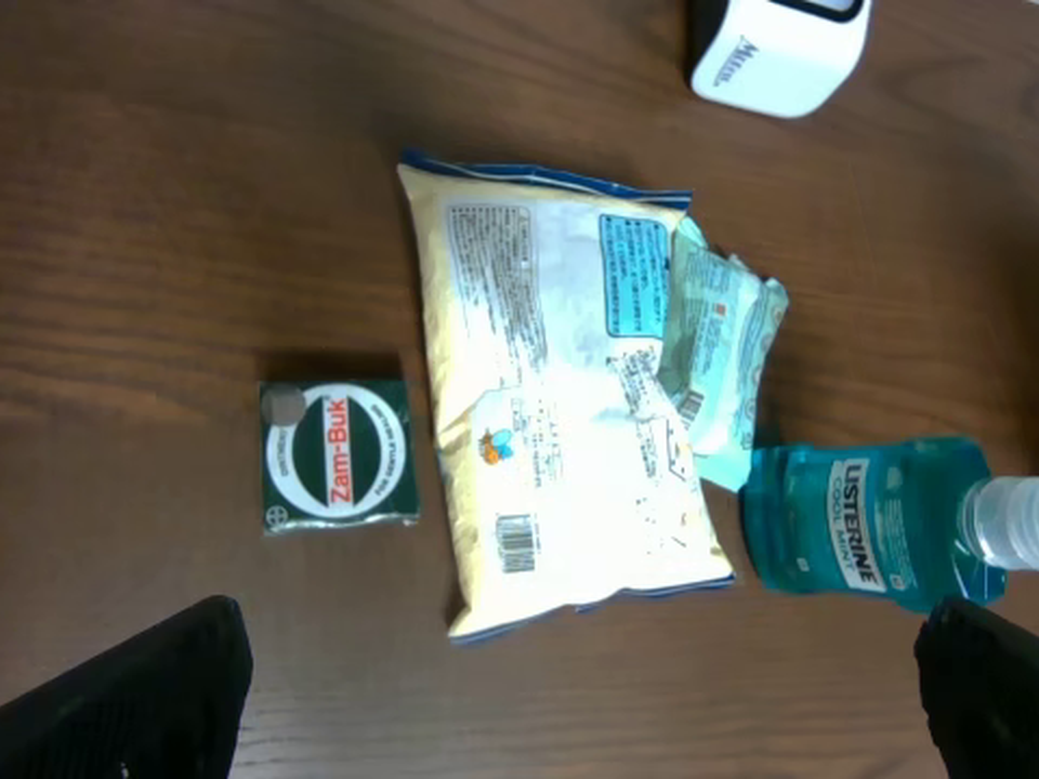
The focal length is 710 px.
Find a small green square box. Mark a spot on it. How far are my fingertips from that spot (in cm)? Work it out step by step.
Where the fingertips would meet: at (570, 639), depth ≈ 9.5 cm
Small green square box: at (336, 453), depth ≈ 29.1 cm
Ahead = object depth − fingertip depth = 29.1 − 9.5 = 19.6 cm
Right of the fingertips ≈ -9.9 cm
Down from the fingertips ≈ -0.8 cm
Total distance = √(ahead² + right² + down²) = √(19.6² + (-9.9)² + (-0.8)²) = 22.0 cm
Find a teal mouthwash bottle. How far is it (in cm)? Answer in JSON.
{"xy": [875, 520], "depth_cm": 29.3}
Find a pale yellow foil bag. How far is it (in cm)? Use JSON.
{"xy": [553, 412], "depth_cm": 30.6}
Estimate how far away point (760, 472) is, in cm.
36.6
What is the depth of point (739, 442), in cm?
35.9
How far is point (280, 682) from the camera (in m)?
0.29
